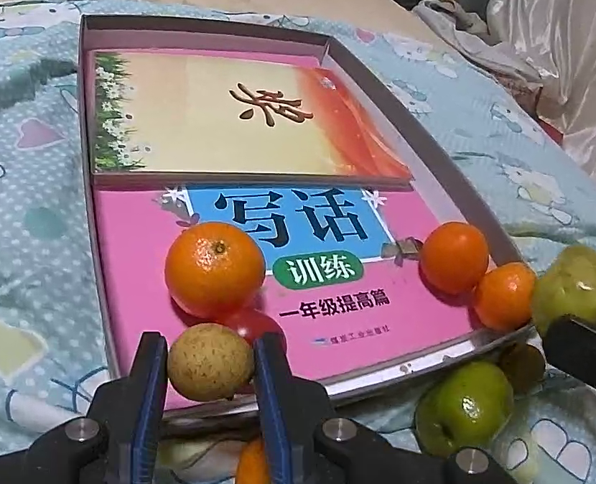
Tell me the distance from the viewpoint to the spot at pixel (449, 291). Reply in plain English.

From the viewpoint of this photo, the spot at pixel (449, 291) is 233 millimeters away.

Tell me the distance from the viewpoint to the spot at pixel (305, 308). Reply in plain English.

From the viewpoint of this photo, the spot at pixel (305, 308) is 204 millimeters away.

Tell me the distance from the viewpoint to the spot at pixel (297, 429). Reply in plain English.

From the viewpoint of this photo, the spot at pixel (297, 429) is 83 millimeters away.

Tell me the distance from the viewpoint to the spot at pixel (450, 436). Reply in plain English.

From the viewpoint of this photo, the spot at pixel (450, 436) is 161 millimeters away.

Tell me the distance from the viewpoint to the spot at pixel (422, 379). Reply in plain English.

From the viewpoint of this photo, the spot at pixel (422, 379) is 171 millimeters away.

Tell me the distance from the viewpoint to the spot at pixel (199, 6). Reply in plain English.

From the viewpoint of this photo, the spot at pixel (199, 6) is 430 millimeters away.

